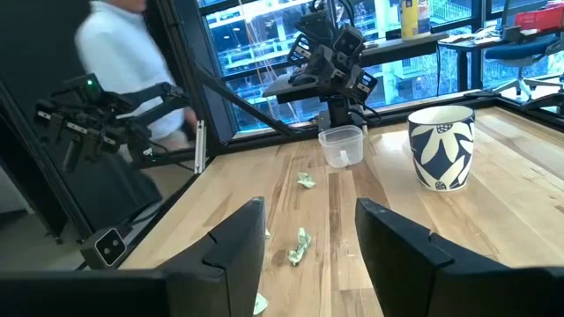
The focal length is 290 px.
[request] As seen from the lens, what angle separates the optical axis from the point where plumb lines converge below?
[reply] 69 degrees
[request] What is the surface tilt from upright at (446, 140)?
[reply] 1 degree
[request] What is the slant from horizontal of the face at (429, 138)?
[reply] 86 degrees
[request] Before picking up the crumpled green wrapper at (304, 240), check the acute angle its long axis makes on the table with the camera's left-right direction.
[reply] 67 degrees
